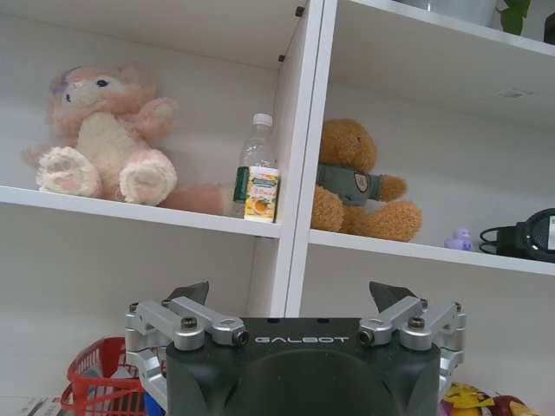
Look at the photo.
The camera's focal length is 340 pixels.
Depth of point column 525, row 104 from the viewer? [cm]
69.6 centimeters.

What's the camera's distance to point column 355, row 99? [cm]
72.2 centimeters.

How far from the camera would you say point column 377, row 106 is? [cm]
73.1 centimeters.

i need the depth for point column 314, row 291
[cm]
68.7 centimeters.

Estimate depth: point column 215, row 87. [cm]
67.3 centimeters.

